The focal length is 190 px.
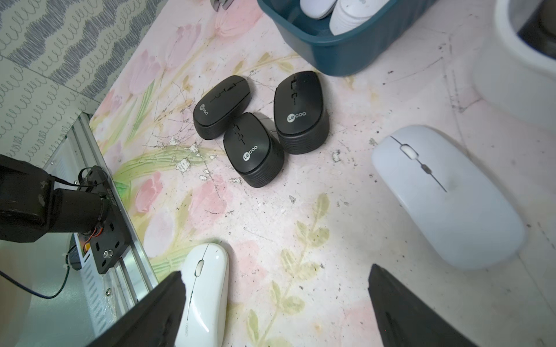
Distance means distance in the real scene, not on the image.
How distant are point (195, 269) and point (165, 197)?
0.433 ft

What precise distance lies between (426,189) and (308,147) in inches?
4.14

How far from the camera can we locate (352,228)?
0.609 feet

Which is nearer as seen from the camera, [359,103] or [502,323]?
[502,323]

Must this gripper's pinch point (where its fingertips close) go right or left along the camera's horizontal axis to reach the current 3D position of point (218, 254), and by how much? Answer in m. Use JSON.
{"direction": "left", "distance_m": 0.065}

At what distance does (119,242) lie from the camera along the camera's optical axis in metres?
0.305

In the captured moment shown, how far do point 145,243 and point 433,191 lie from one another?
35.8cm

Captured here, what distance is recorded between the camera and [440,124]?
177mm

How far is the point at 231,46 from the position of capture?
1.052 feet

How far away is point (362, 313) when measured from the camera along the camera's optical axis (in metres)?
0.167

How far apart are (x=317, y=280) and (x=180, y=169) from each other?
0.789ft

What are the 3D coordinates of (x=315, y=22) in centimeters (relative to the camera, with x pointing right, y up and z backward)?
(5.4, 18.1, -25.7)

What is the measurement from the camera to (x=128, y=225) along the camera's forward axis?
31.9 cm

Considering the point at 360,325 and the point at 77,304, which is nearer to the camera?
the point at 360,325

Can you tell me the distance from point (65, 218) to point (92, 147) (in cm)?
20.6

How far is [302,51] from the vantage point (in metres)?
0.222

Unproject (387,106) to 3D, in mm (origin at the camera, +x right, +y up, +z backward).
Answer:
(116, 61, -199)

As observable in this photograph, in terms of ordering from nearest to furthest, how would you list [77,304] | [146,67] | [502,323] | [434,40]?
[502,323] → [434,40] → [77,304] → [146,67]

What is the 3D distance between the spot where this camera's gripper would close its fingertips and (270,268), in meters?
0.123

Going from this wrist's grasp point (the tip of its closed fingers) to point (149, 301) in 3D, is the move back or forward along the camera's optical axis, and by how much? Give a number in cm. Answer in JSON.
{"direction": "back", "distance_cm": 2.1}

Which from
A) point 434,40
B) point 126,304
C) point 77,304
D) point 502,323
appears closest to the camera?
point 502,323

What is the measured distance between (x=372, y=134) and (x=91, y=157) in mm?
547

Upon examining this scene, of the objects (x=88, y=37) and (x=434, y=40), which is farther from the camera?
(x=88, y=37)

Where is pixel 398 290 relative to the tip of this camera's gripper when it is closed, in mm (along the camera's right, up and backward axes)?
(47, 7, 20)

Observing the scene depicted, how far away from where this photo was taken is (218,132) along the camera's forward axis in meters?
0.268

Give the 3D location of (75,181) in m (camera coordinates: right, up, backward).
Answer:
(-0.420, -0.023, -0.408)

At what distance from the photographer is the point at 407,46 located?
20.5cm
